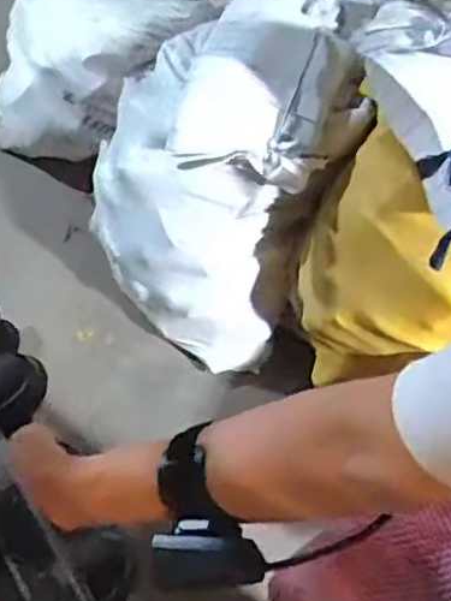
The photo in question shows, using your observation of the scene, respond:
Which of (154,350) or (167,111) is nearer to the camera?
(167,111)

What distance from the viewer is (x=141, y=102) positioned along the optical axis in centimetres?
129.3

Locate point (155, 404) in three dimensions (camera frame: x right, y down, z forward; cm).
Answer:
(-14.2, 20.8, 137.4)

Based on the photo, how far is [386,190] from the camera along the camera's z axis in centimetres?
106.7

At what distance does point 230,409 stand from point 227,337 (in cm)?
15.3

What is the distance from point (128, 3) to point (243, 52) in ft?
1.45

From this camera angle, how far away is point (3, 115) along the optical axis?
4.877 feet

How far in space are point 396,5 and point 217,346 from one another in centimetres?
78.6

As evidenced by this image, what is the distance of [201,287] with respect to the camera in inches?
52.37

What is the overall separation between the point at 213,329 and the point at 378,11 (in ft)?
2.50

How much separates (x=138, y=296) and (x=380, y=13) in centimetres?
79.0

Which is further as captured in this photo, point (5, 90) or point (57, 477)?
point (5, 90)

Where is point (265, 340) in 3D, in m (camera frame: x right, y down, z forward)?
(0.081, 0.083, 1.439)

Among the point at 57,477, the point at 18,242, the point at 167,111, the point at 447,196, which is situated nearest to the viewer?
the point at 57,477

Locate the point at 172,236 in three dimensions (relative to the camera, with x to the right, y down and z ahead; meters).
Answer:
(-0.100, -0.121, 1.262)

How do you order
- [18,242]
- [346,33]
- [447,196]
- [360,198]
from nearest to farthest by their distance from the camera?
[447,196]
[360,198]
[346,33]
[18,242]

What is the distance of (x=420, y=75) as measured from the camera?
106.4cm

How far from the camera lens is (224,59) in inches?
46.00

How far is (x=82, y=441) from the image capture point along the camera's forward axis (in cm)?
138.9

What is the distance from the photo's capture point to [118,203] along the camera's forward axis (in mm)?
1273

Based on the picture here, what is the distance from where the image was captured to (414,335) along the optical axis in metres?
1.14

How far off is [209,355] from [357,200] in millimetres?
483

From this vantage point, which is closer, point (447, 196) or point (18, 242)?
point (447, 196)
